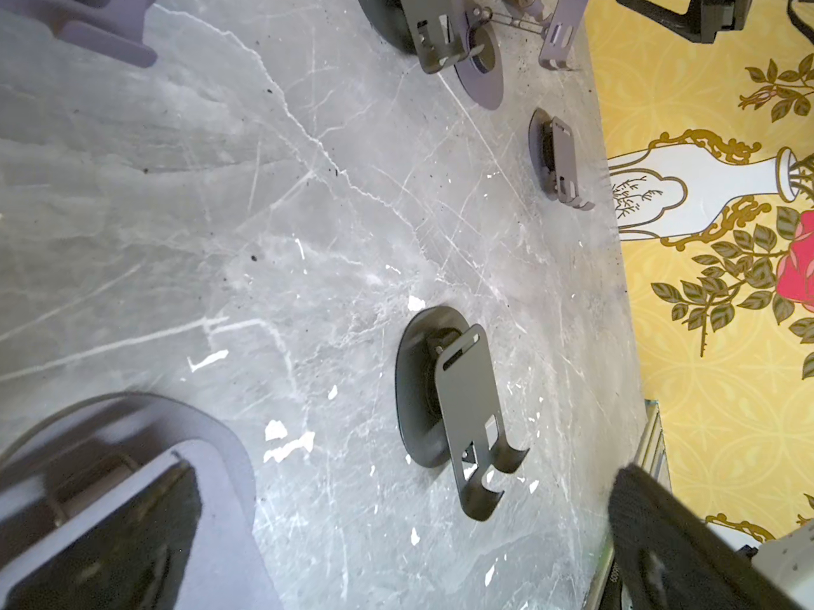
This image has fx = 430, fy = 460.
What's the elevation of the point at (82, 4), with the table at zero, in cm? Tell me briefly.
It's 1.7cm up.
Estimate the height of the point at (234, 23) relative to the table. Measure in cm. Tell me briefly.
Its height is 0.0cm.
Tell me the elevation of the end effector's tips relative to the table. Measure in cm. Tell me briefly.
I'd estimate 8.3cm.
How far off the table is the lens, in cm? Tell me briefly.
The camera is at 14.9cm.
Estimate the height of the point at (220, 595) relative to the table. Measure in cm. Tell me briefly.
It's 1.9cm up.
